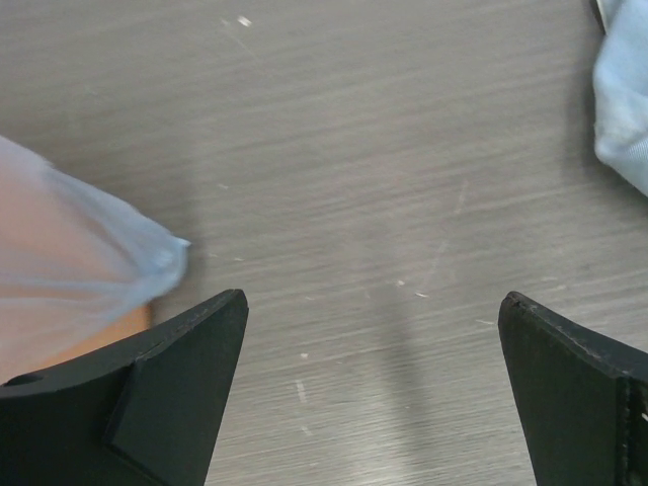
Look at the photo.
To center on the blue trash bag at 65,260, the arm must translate left.
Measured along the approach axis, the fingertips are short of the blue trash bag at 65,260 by 6.4 cm.
